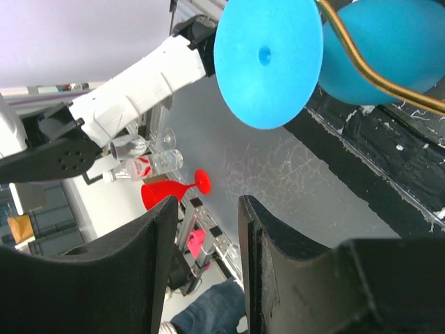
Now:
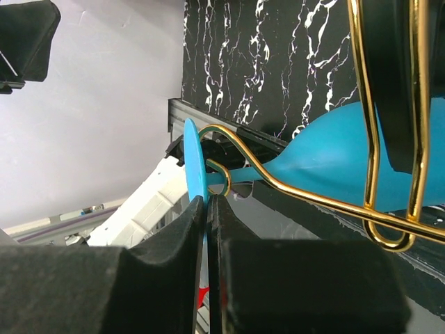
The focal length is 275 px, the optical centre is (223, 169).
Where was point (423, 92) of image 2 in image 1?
out of view
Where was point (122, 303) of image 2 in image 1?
on the gripper
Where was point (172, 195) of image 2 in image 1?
[173, 82]
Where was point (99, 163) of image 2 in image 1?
[84, 33]
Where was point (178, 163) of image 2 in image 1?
[189, 46]
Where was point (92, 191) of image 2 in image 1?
[75, 65]
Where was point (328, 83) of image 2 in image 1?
out of view
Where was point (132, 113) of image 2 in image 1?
out of view
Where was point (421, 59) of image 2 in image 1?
out of view
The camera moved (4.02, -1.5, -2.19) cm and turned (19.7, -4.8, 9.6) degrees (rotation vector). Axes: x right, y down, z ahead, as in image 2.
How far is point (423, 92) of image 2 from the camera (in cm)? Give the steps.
Match in image 1: out of view, so can't triangulate
Estimated depth ≈ 7.7 cm
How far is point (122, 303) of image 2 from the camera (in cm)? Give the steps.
Match in image 1: it moves with the camera, so can't triangulate
Estimated depth ≈ 4.2 cm
